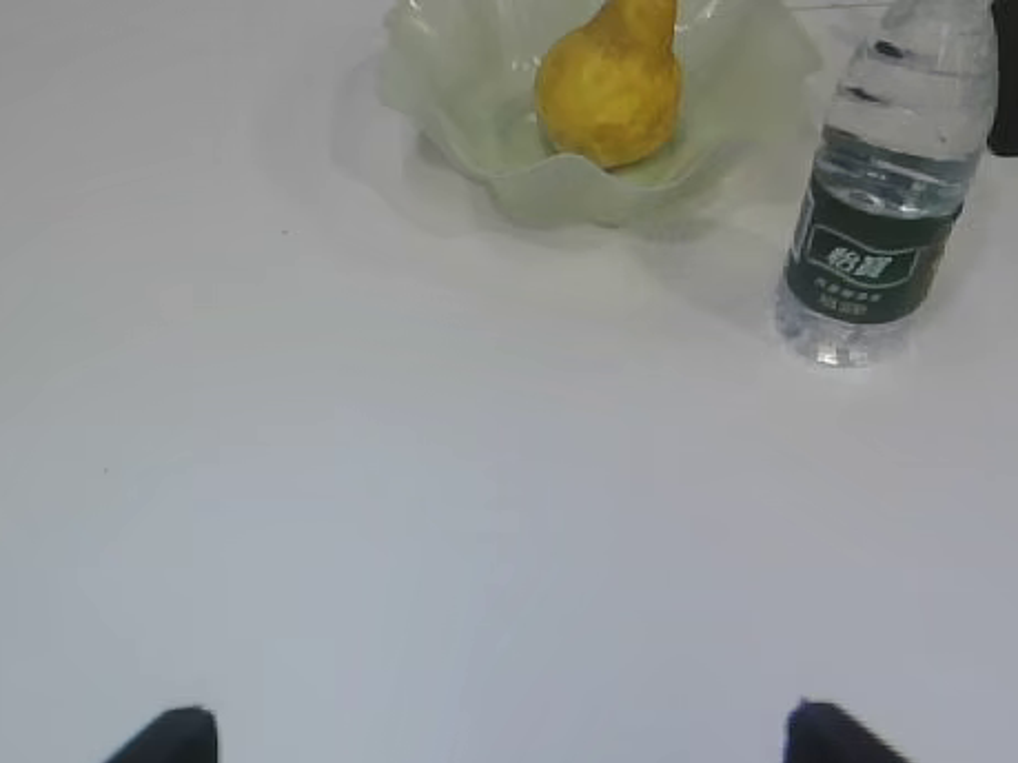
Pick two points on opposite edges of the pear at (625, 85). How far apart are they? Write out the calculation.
Real size ≈ 7.1 cm
Edge pixels: (535, 85), (681, 85)
Size in pixels = 681 - 535 = 146 px
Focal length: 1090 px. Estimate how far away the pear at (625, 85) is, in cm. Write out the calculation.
Distance from the camera = focal length × real size / size in pixels = 1090 × 7.1 / 146 = 53.0 cm
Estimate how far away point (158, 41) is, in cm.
63.4
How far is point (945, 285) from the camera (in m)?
0.505
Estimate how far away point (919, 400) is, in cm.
46.0
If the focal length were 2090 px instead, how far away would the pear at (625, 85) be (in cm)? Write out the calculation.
Distance from the camera = focal length × real size / size in pixels = 2090 × 7.1 / 146 = 101.6 cm
